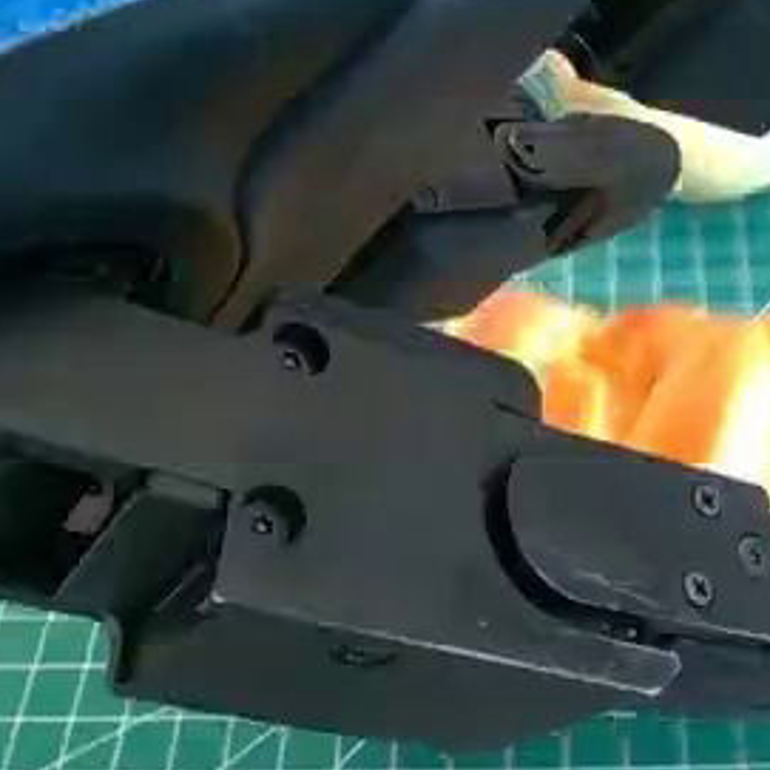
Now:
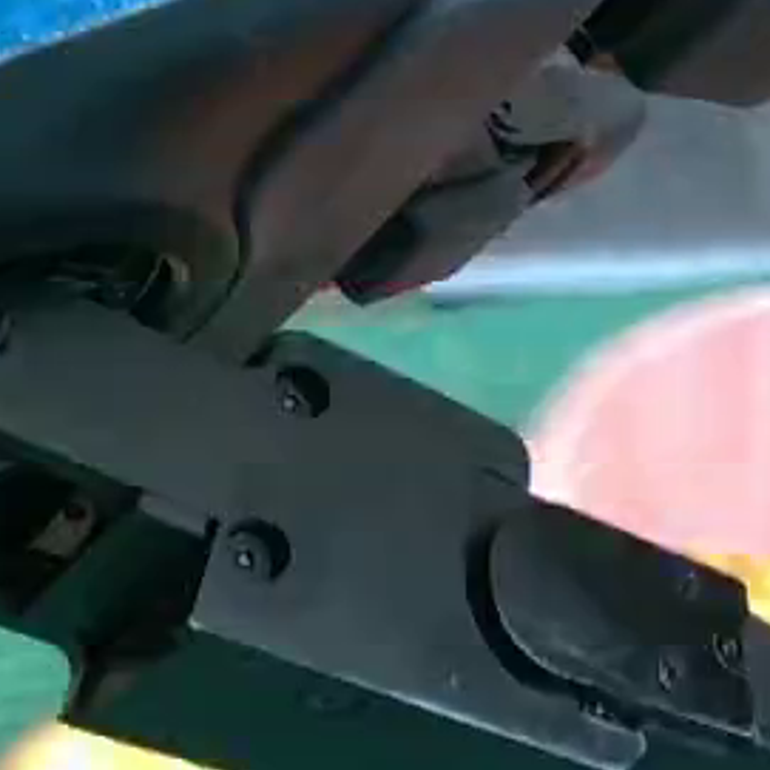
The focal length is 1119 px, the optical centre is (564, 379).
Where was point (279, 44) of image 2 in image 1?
on the gripper
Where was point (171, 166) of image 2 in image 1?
on the gripper
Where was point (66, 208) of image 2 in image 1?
on the gripper
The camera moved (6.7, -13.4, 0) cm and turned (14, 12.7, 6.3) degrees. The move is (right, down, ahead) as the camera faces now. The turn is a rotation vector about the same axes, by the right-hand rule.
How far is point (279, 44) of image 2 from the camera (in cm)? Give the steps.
Same point in image 1: it moves with the camera, so can't triangulate
Estimated depth ≈ 6.1 cm
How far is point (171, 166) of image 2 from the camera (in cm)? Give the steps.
Same point in image 1: it moves with the camera, so can't triangulate
Estimated depth ≈ 6.4 cm
